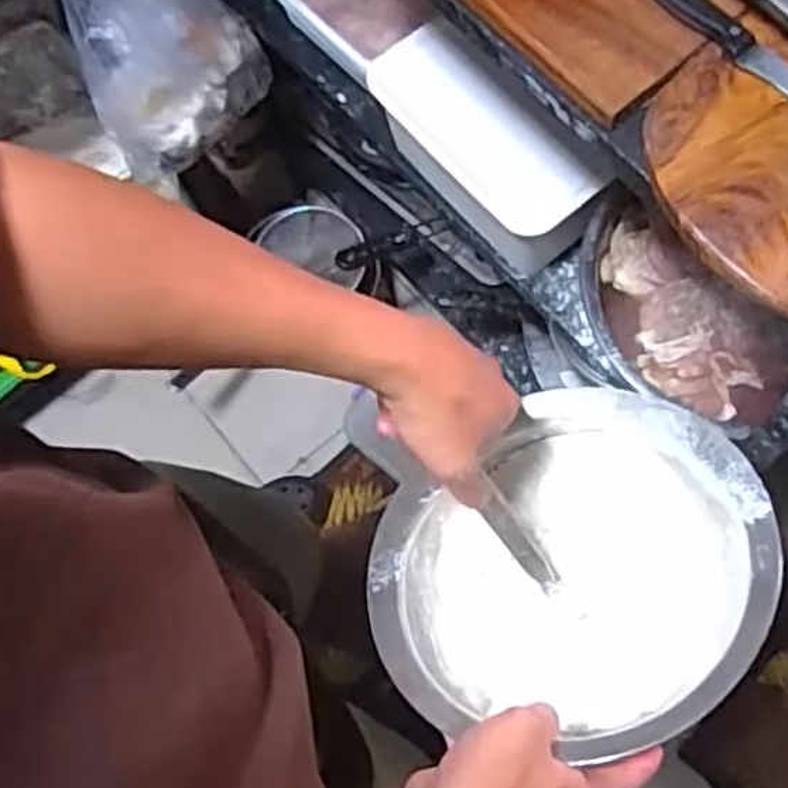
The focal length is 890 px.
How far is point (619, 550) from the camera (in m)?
0.580
